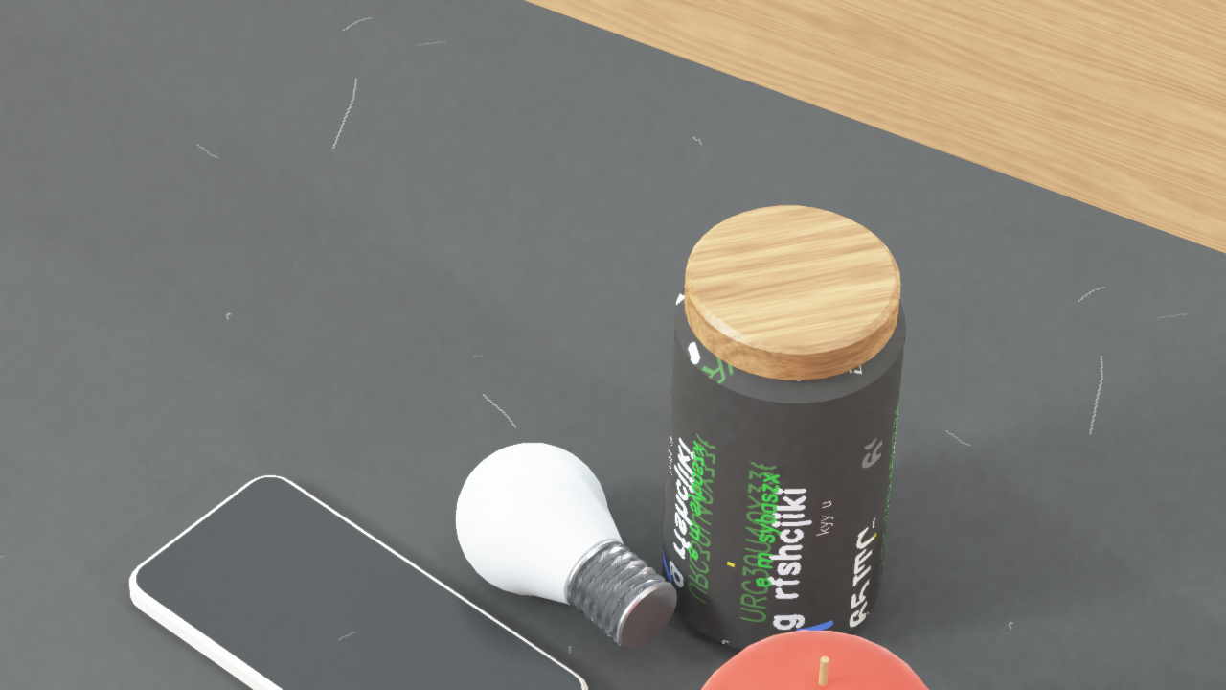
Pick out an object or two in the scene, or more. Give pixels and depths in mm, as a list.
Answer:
- jar (782, 425): 1373 mm

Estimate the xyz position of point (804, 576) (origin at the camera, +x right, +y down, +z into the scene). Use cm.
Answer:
(6.0, 7.2, 142.1)

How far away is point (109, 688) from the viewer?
1436mm

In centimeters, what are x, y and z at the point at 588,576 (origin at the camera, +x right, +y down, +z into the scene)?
(-0.8, 7.3, 143.2)

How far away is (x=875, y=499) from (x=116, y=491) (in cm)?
25.8

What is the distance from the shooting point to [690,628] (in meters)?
1.461

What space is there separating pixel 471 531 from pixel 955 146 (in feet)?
4.775

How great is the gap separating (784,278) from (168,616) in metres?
0.233

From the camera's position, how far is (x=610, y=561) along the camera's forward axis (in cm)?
143.0

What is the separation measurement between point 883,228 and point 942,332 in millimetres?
55

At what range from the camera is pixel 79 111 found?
5.352ft

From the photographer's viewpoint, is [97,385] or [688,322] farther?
[97,385]

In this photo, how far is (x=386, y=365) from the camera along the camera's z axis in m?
1.543

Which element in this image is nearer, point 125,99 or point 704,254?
point 704,254

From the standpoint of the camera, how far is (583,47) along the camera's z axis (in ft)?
5.458

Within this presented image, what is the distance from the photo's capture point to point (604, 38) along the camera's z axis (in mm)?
1667

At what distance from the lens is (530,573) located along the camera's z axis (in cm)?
143.9

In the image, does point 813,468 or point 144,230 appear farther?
point 144,230
